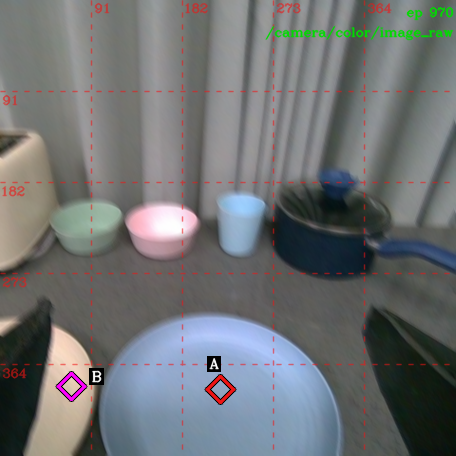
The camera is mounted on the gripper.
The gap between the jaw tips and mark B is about 0.337 metres.
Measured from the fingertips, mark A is 0.333 metres away.
